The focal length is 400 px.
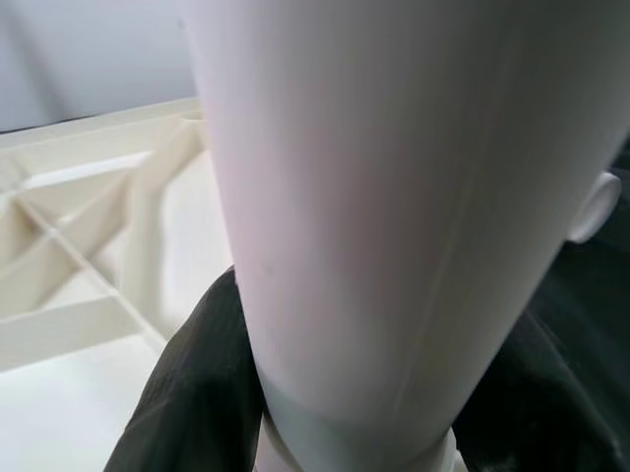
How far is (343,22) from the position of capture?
3.8cm

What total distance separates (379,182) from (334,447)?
41 millimetres

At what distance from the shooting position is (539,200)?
4.8 centimetres

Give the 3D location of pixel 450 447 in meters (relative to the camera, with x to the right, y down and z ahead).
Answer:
(0.023, 0.037, 0.067)

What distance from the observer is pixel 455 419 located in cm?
6.3

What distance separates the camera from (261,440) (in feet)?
0.220

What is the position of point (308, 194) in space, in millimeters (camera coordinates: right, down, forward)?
(-1, -4, 49)

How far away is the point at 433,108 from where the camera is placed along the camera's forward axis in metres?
0.040

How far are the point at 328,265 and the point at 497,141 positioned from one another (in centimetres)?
2.5

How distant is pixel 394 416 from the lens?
0.182ft

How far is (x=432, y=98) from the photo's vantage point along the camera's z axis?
4.0 cm

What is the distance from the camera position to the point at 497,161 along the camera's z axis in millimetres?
43

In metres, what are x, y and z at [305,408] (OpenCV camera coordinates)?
(-0.001, 0.026, 0.057)

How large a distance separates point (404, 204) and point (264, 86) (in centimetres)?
2.1

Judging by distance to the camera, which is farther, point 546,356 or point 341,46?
point 546,356

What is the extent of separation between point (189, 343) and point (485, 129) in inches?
1.97

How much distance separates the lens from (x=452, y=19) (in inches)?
1.42
